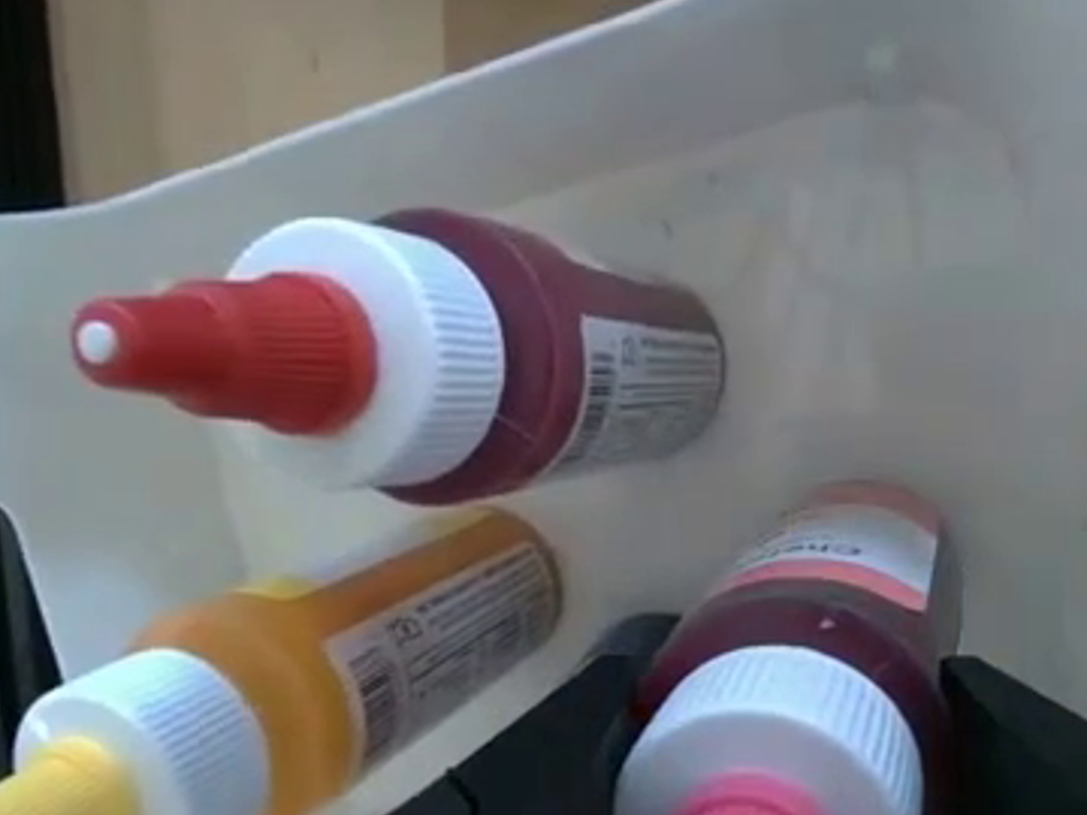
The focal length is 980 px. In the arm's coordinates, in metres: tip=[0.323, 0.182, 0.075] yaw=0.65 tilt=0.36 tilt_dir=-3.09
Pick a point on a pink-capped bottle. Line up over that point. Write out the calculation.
Pink-capped bottle: at (792, 765)
Where the gripper would land: (781, 698)
Offset right in the picture ≈ 0.007 m
Offset up in the picture ≈ 0.004 m
Picture right, in the arm's axes = (cos(yaw), sin(yaw)) = (cos(0.65), sin(0.65)) = (0.796, 0.605)
Picture up, in the arm's axes = (-sin(yaw), cos(yaw)) = (-0.605, 0.796)
Move = offset right * picture right + offset up * picture up = 0.007 * (0.796, 0.605) + 0.004 * (-0.605, 0.796) = (0.003, 0.007) m
Goal = tip + move = (0.323, 0.182) + (0.003, 0.007) = (0.326, 0.189) m
Distance to move = sqrt(0.003^2 + 0.007^2) = 0.008 m
Lined up already (within 0.02 m)? 0.008 < 0.02, so yes
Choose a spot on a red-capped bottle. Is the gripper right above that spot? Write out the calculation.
Red-capped bottle: at (442, 345)
Where the gripper would land: (781, 698)
Offset right in the picture ≈ -0.031 m
Offset up in the picture ≈ 0.039 m
Picture right, in the arm's axes = (cos(yaw), sin(yaw)) = (cos(0.65), sin(0.65)) = (0.796, 0.605)
Picture up, in the arm's axes = (-sin(yaw), cos(yaw)) = (-0.605, 0.796)
Move = offset right * picture right + offset up * picture up = -0.031 * (0.796, 0.605) + 0.039 * (-0.605, 0.796) = (-0.048, 0.012) m
Goal = tip + move = (0.323, 0.182) + (-0.048, 0.012) = (0.275, 0.194) m
Distance to move = sqrt((-0.048)^2 + 0.012^2) = 0.049 m
Lined up (within 0.02 m)? 0.049 >= 0.02, so no
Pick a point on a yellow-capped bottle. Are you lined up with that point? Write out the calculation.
Yellow-capped bottle: at (234, 716)
Where the gripper would land: (781, 698)
Offset right in the picture ≈ -0.068 m
Offset up in the picture ≈ -0.006 m
Picture right, in the arm's axes = (cos(yaw), sin(yaw)) = (cos(0.65), sin(0.65)) = (0.796, 0.605)
Picture up, in the arm's axes = (-sin(yaw), cos(yaw)) = (-0.605, 0.796)
Move = offset right * picture right + offset up * picture up = -0.068 * (0.796, 0.605) + (-0.006) * (-0.605, 0.796) = (-0.050, -0.046) m
Goal = tip + move = (0.323, 0.182) + (-0.050, -0.046) = (0.273, 0.136) m
Distance to move = sqrt((-0.050)^2 + (-0.046)^2) = 0.068 m
Lined up (within 0.02 m)? 0.068 >= 0.02, so no
